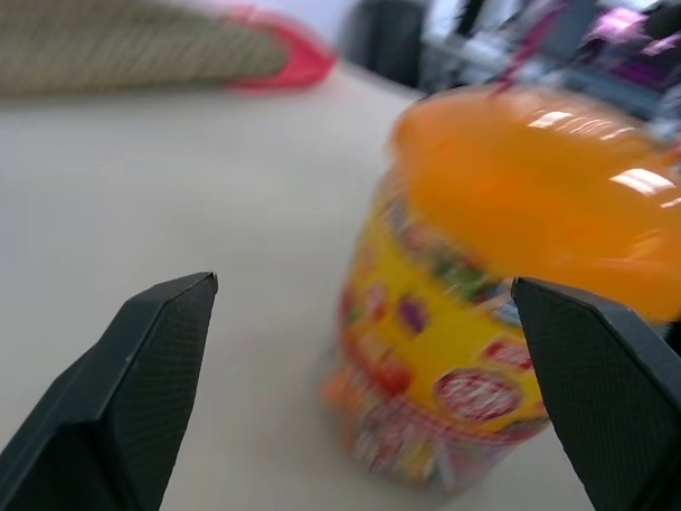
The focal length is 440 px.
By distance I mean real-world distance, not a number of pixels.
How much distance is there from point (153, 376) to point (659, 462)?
72mm

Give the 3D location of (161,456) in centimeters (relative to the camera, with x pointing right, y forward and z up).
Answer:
(-2.8, 6.9, -3.2)

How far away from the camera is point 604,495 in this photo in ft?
0.225

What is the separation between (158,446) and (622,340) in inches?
2.89

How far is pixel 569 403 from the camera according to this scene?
7.9 centimetres

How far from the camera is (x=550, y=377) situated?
87 mm

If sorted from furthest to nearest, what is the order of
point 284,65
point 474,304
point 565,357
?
point 284,65 → point 474,304 → point 565,357

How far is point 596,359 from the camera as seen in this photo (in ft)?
0.236

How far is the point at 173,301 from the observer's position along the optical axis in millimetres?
75

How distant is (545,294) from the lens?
0.297ft

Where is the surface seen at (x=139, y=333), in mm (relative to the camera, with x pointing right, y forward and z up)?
(-30, 66, -12)

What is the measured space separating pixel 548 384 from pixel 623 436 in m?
0.023

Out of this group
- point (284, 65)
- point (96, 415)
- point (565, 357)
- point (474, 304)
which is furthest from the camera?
point (284, 65)

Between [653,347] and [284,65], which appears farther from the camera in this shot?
[284,65]

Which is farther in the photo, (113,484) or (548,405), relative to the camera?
(548,405)

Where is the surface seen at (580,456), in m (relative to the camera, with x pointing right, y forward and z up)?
(0.041, 0.075, -0.035)

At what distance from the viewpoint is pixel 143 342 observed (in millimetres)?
65

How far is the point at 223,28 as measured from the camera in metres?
0.519

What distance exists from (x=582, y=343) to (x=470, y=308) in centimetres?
6.9

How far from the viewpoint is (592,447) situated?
0.072 m
